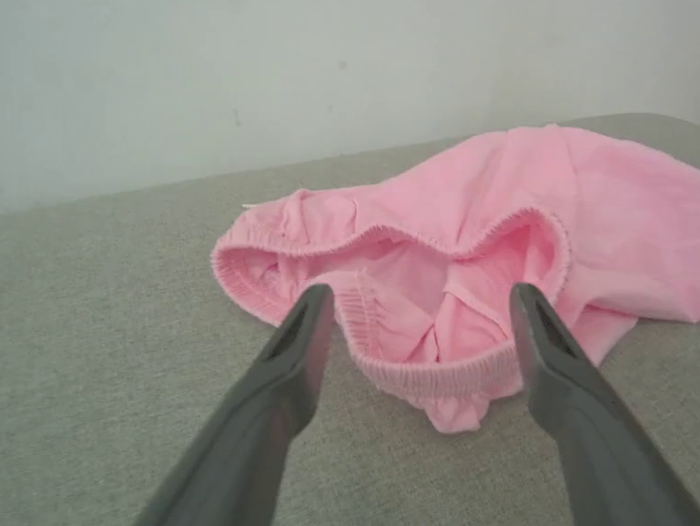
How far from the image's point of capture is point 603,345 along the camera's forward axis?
20.0cm

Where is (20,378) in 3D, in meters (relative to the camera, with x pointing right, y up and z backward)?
(-0.137, -0.048, -0.218)

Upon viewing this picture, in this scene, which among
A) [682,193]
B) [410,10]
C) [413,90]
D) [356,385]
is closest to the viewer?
[356,385]

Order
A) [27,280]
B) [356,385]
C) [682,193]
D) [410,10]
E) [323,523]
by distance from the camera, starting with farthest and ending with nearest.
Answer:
[410,10]
[27,280]
[682,193]
[356,385]
[323,523]

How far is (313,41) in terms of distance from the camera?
1.614 ft

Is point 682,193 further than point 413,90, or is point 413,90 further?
point 413,90

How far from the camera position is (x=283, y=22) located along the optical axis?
472mm

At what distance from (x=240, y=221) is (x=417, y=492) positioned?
5.89 inches

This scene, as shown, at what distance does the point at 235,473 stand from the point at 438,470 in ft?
0.414

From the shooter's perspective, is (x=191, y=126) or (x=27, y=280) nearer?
(x=27, y=280)

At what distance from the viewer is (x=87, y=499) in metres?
0.174

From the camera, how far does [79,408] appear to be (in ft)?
0.666

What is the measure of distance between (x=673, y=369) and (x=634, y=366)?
0.020 meters

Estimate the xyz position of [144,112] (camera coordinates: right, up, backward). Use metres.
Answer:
(-0.204, 0.152, -0.487)

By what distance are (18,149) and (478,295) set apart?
1.562 ft

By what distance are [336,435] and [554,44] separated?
0.624 meters

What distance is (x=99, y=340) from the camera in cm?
23.2

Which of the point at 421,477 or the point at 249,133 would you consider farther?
the point at 249,133

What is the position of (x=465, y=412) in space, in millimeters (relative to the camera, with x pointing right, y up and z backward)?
(43, -56, -168)

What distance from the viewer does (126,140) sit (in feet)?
1.640

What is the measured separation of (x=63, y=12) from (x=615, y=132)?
21.76 inches

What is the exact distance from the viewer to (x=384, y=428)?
7.28 inches

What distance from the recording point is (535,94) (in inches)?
24.80
